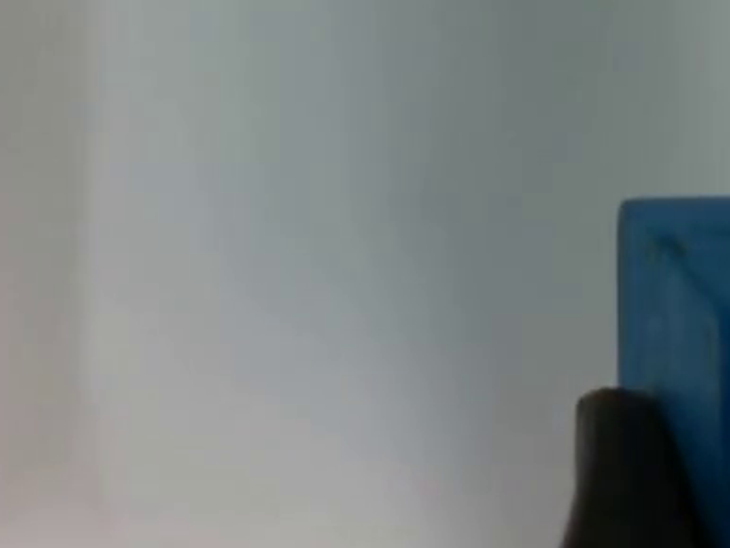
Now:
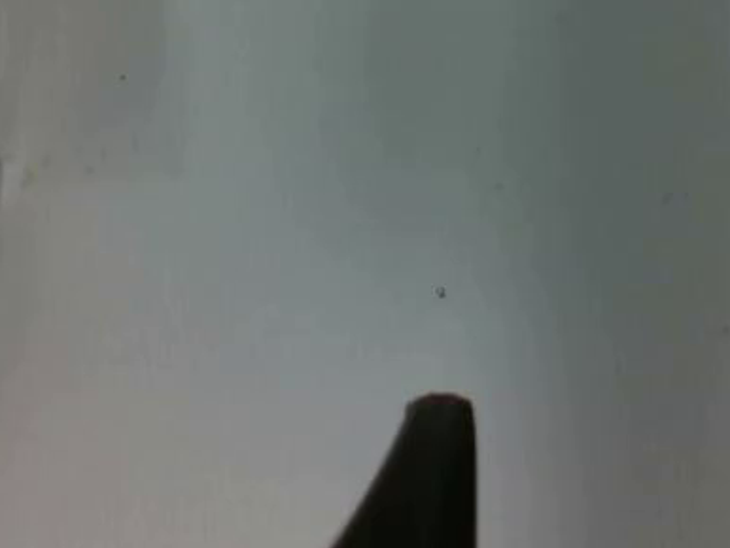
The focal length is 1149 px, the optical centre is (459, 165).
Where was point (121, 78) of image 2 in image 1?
[48, 417]
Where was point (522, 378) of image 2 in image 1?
out of view
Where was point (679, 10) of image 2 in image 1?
[611, 318]
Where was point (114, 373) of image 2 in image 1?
out of view
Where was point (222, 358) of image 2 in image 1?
out of view
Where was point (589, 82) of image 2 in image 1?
[526, 394]
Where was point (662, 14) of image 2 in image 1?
[595, 322]
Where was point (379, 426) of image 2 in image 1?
out of view
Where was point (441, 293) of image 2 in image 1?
out of view
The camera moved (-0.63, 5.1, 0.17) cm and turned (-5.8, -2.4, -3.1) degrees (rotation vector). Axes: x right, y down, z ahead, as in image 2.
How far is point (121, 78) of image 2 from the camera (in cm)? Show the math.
Same point in image 1: (48, 417)
Lens distortion: small
With the camera's turn undone = (48, 417) rotated by (5.8, 2.4, 3.1) degrees = (98, 274)
Shift in y = 274 − 78 = 196 px
Pixels from centre = 274 − 165 = 109 px
Depth = (focal length × move down − pixels from centre × move ahead) ÷ shift = (1149 × 5.1 − 109 × 0.17) ÷ 196 = (5859.9 − 18.53) ÷ 196 = 5841.37 ÷ 196 = 29.8 cm
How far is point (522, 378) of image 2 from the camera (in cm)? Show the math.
Same point in image 1: out of view, so can't triangulate
Depth by eye ≈ 29.8 cm
